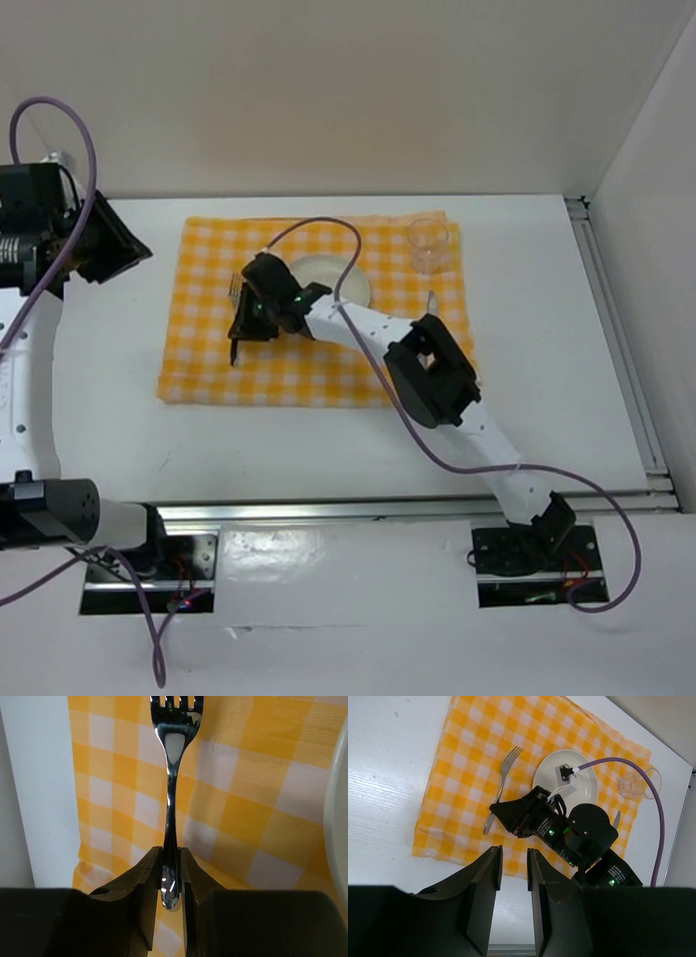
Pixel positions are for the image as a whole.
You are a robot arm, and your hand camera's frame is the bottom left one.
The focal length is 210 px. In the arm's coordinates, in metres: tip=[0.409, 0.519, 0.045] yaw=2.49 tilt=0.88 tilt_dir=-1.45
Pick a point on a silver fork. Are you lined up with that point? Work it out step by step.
Silver fork: pixel (173, 777)
Going straight down, the gripper lands at: (181, 847)
Gap right in the image: about 0.009 m (measured in the arm's xy plane; from this camera angle, the point appears left of the landing spot)
Gap up in the image: about 0.052 m
Image right, in the arm's axes = (cos(yaw), sin(yaw)) = (cos(2.49), sin(2.49)) = (-0.795, 0.606)
Image up, in the arm's axes = (-sin(yaw), cos(yaw)) = (-0.606, -0.795)
Move = gap right * image right + gap up * image up = 0.009 * (-0.795, 0.606) + 0.052 * (-0.606, -0.795) = (-0.039, -0.036) m
Goal = tip + move = (0.409, 0.519) + (-0.039, -0.036) = (0.370, 0.483) m
Distance to move = sqrt((-0.039)^2 + (-0.036)^2) = 0.053 m
Lined up (within 0.02 m)? 0.053 >= 0.02, so no
